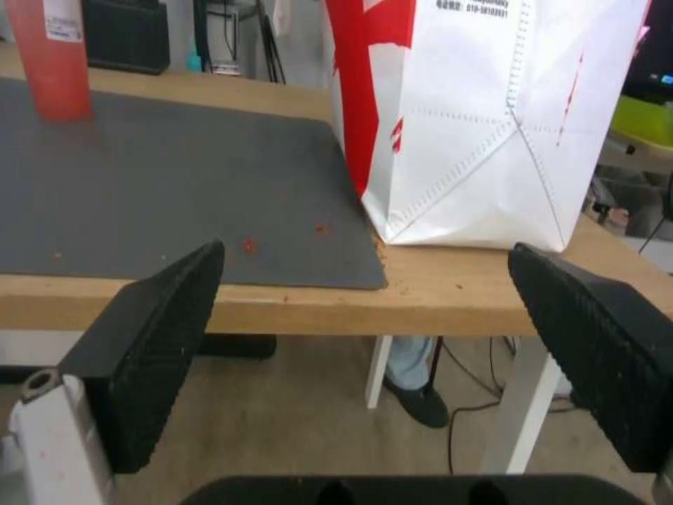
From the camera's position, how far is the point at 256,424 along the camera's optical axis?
3.578ft

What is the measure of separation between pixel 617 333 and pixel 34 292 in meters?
0.288

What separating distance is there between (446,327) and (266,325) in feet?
0.460

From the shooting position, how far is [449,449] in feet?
3.766

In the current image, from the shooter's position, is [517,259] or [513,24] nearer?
[517,259]

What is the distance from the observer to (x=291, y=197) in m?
0.360

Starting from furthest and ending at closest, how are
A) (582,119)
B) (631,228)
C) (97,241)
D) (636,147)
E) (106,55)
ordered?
(631,228), (636,147), (106,55), (582,119), (97,241)

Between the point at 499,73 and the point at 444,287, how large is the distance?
13.7cm

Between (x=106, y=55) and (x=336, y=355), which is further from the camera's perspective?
(x=336, y=355)

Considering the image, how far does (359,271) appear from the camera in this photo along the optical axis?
0.907 ft

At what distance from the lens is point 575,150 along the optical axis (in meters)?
0.301

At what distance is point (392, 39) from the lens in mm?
276

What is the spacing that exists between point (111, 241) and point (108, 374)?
0.755ft

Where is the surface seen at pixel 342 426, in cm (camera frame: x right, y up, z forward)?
(1.9, -45.1, 114.8)

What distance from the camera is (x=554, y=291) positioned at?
99 millimetres

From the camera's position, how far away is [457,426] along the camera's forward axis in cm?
120.1

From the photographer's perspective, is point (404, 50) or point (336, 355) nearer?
point (404, 50)

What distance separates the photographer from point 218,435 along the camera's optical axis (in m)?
1.040

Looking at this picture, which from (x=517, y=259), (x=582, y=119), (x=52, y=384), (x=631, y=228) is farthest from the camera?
(x=631, y=228)

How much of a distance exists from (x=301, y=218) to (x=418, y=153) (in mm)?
118

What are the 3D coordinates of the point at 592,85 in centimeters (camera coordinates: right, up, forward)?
(21.4, 10.2, 28.2)

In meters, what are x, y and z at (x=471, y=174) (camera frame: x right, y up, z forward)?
(0.119, 0.049, 0.301)

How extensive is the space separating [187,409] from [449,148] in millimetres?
1090
